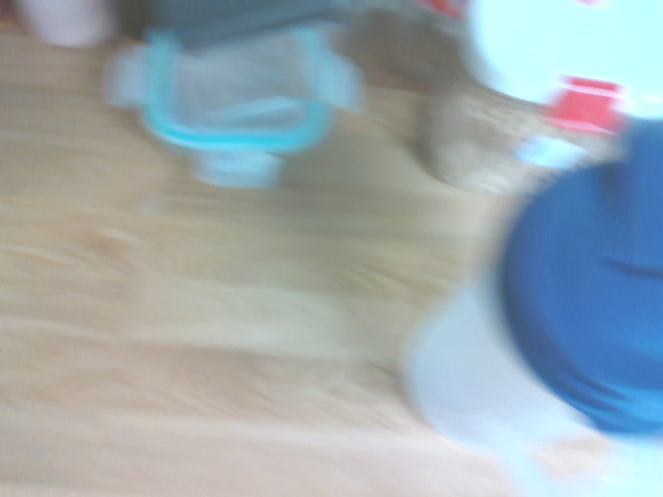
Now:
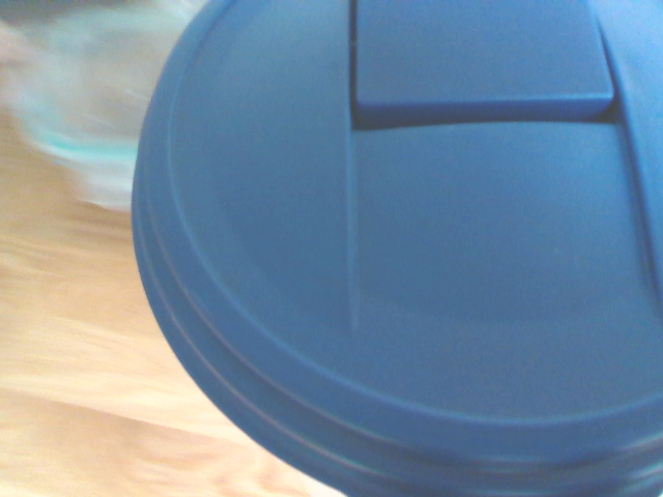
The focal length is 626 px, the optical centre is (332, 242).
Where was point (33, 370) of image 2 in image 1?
[163, 323]
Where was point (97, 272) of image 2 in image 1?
[195, 238]
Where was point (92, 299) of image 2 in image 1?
[197, 261]
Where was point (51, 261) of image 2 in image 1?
[153, 232]
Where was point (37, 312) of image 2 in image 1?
[153, 276]
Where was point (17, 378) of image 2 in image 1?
[150, 331]
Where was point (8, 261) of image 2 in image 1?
[116, 235]
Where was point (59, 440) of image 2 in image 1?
[198, 376]
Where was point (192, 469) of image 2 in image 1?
[307, 385]
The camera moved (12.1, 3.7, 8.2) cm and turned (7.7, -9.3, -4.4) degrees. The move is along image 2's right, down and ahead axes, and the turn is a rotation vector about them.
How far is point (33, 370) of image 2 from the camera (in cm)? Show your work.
Same point in image 1: (163, 323)
Lens distortion: small
Without the rotation = (163, 323) rotated by (-7.7, 9.3, 4.4) degrees = (257, 397)
Shift in x = 257 - 33 = 224 px
Pixels from centre = 257 - 332 = -75 px
Depth = (focal length * move right - pixels from centre * move ahead) / shift = (626 * 12.1 - (-75) * 8.2) / 224 = (7574.6 - (-615)) / 224 = 8189.6 / 224 = 36.6 cm
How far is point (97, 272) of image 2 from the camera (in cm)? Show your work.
Same point in image 1: (195, 238)
Lens distortion: small
Without the rotation = (195, 238) rotated by (-7.7, 9.3, 4.4) degrees = (296, 315)
Shift in x = 296 - 97 = 199 px
Pixels from centre = 296 - 332 = -36 px
Depth = (focal length * move right - pixels from centre * move ahead) / shift = (626 * 12.1 - (-36) * 8.2) / 199 = (7574.6 - (-295.2)) / 199 = 7869.8 / 199 = 39.5 cm
